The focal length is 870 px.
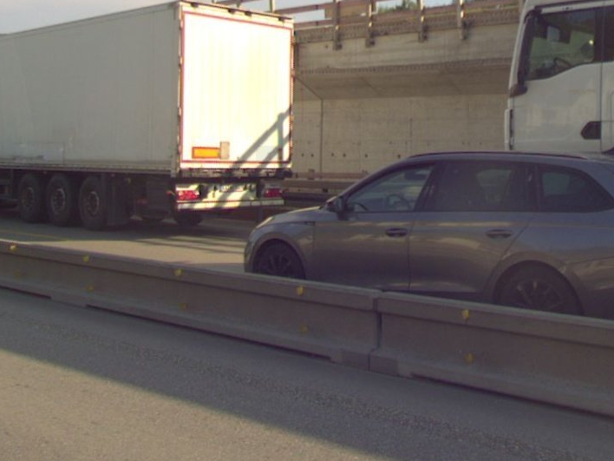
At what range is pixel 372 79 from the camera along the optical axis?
810 inches

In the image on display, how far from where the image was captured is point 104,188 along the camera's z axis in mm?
16515

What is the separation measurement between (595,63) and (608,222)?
3663mm

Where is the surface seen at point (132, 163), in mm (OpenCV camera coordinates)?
(-3058, -1158, 15586)

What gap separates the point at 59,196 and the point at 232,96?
496 cm

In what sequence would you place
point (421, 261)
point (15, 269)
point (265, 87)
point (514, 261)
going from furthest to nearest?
point (265, 87)
point (15, 269)
point (421, 261)
point (514, 261)

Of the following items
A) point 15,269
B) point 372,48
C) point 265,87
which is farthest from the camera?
point 372,48

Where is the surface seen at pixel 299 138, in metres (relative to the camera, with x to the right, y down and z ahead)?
(-0.12, -1.66, 16.08)

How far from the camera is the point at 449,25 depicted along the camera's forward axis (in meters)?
18.5

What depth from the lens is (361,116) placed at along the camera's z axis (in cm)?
2218

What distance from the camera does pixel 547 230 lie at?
19.2ft

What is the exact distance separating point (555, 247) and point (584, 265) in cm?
24

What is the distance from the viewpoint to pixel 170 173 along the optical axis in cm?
1482

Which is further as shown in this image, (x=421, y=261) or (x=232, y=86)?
(x=232, y=86)

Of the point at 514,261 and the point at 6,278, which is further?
the point at 6,278

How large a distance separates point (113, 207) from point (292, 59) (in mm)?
4185

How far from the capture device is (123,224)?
16.2 metres

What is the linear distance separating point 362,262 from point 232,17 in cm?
884

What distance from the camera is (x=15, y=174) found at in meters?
20.2

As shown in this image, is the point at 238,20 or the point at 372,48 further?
the point at 372,48

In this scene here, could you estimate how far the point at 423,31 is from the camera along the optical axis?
1899 centimetres

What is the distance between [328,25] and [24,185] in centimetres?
788

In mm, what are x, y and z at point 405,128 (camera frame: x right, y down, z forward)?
(2427, -2421, 21130)
